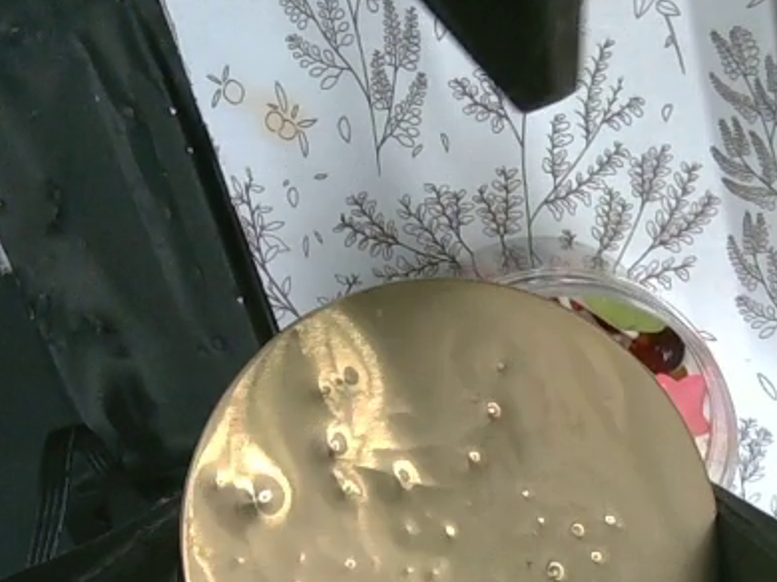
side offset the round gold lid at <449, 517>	Left: 1 mm
